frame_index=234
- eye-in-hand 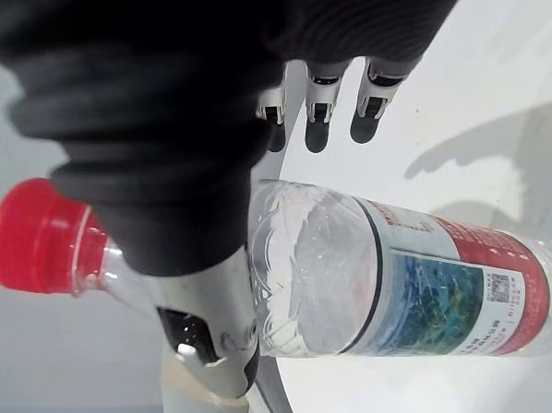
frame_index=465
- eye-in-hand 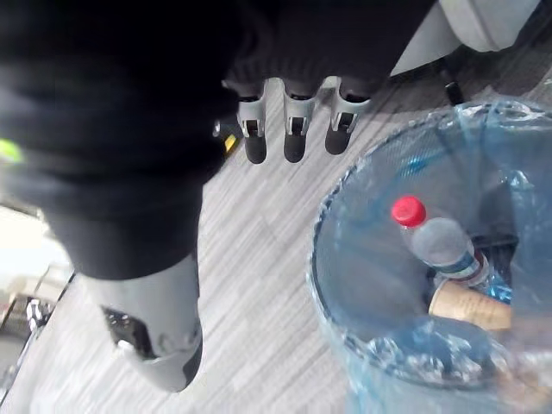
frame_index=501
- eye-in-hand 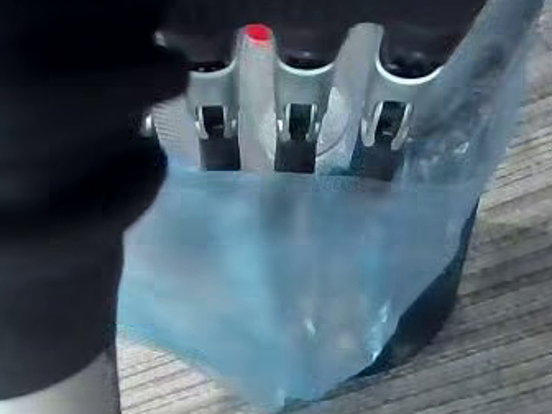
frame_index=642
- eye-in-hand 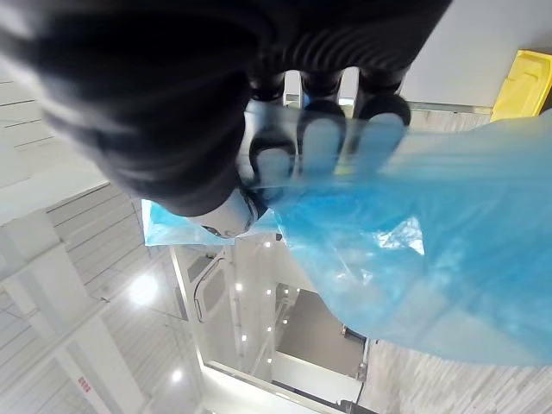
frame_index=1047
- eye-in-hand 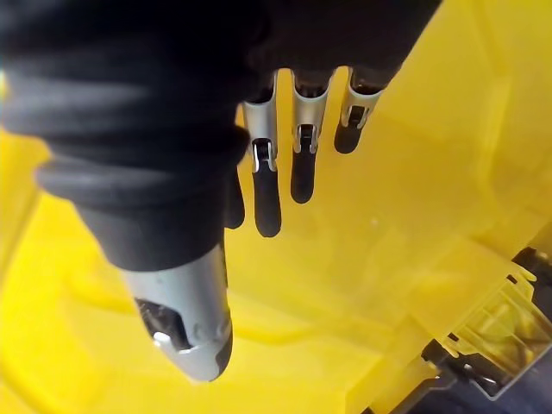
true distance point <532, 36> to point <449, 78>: 7.3 centimeters
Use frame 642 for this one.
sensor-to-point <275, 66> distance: 6.3 centimeters
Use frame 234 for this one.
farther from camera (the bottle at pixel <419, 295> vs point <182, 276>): The bottle at pixel <419, 295>
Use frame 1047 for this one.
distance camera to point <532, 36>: 17.4 centimeters
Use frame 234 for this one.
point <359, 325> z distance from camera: 8.5 centimeters
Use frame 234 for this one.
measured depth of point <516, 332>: 10.2 centimeters
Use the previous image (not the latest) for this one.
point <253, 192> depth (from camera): 9.3 centimeters
